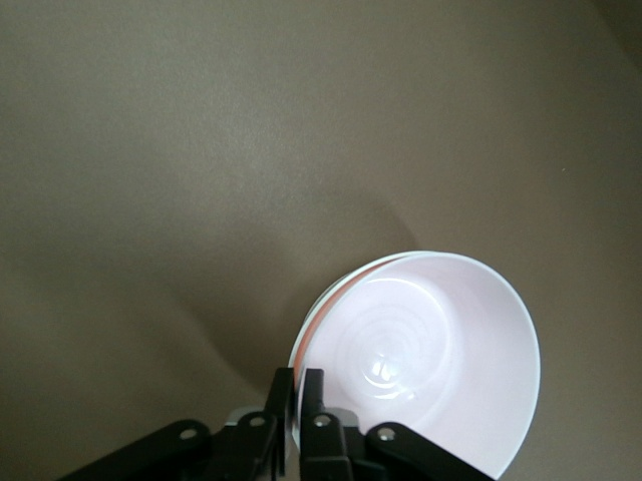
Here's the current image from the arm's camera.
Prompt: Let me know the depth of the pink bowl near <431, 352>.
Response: Roughly 20.5 centimetres

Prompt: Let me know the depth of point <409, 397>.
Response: Roughly 20.5 centimetres

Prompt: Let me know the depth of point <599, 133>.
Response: Roughly 23.5 centimetres

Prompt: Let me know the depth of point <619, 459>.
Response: Roughly 25.8 centimetres

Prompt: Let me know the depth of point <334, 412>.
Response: Roughly 13.2 centimetres

